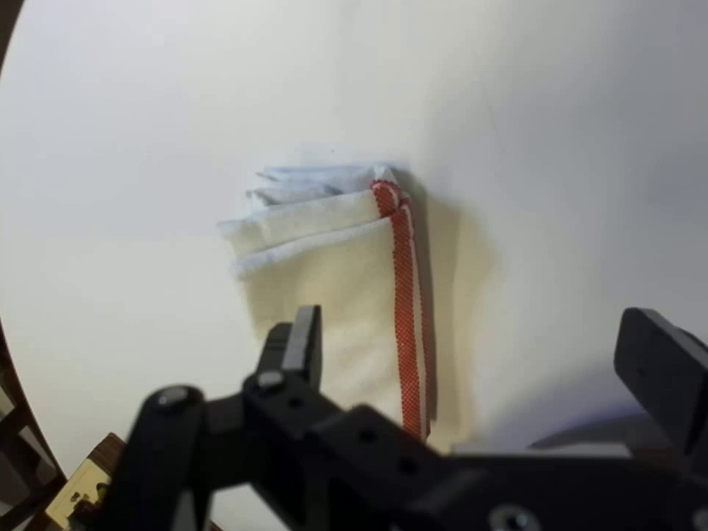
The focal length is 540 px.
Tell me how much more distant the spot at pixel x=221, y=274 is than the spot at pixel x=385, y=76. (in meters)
0.096 metres

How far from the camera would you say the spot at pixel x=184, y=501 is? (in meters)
0.084 metres

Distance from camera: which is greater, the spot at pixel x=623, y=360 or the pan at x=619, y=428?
the pan at x=619, y=428

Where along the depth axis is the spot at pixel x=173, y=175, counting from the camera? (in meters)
0.319 metres

